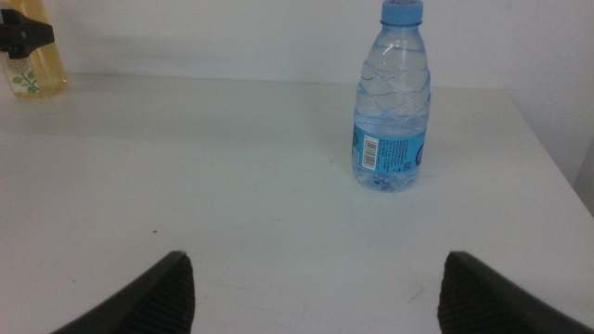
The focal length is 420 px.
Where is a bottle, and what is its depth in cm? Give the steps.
Pixel: (393, 103)
Edge pixels: (356, 91), (430, 98)
Size in pixels = sqrt((430 - 356)^2 + (98 - 91)^2) = 74 px
True size ≈ 6.0 cm
Distance from the camera = focal length * true size / size in pixels = 420 * 6.0 / 74 = 34.1 cm
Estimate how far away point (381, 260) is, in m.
0.318
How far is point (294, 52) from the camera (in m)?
0.615
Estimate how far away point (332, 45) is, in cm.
60.2
